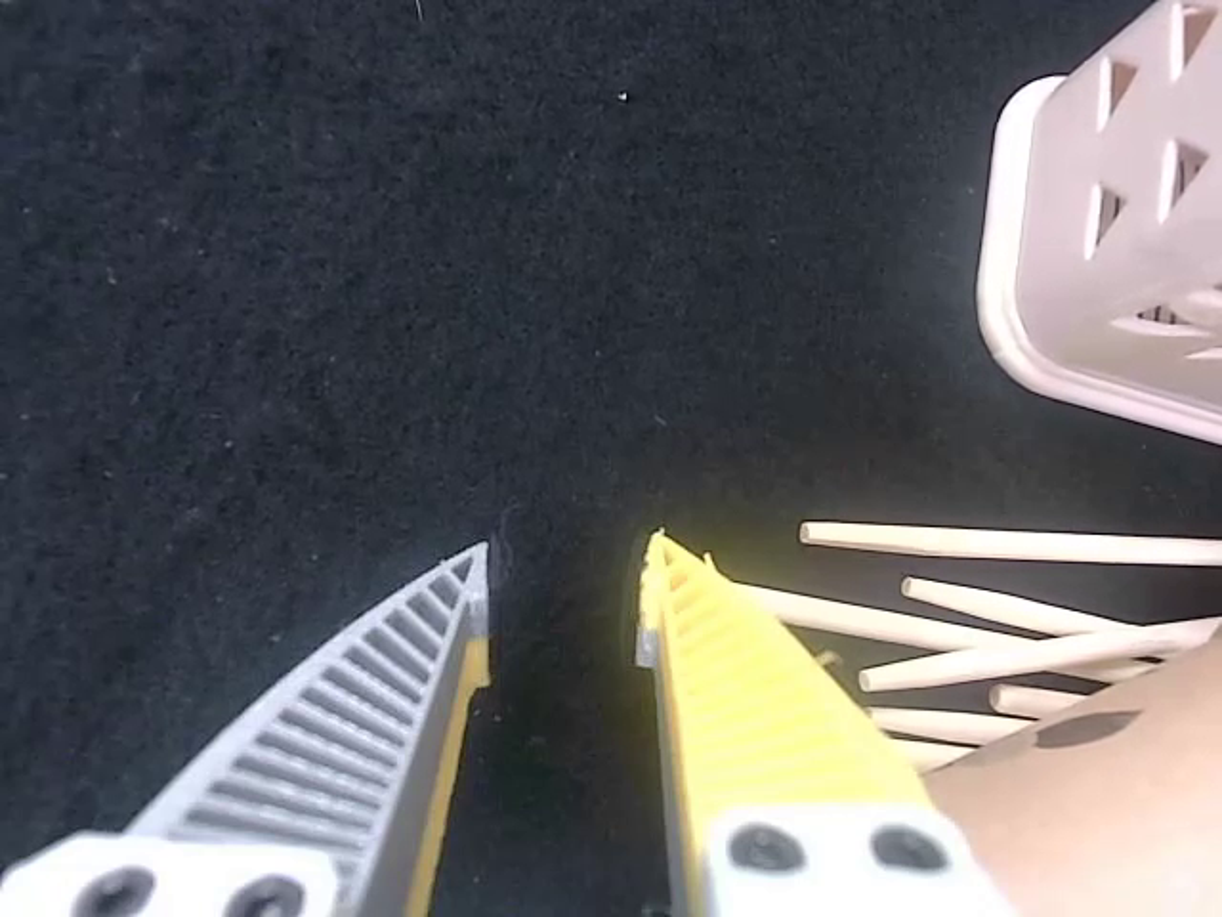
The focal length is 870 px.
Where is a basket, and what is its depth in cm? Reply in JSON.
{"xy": [1117, 251], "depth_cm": 13.9}
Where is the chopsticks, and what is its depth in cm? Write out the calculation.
Location: (993, 612)
Edge pixels: (901, 585), (1089, 630)
Span in the image = sqrt((1089 - 901)^2 + (630 - 585)^2) = 193 px
Physical span: about 3.8 cm
Depth = focal length * physical span / span in the image = 870 * 3.8 / 193 = 17.1 cm
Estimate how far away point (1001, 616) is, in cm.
16.5
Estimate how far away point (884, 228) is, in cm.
17.6
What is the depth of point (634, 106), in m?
0.169
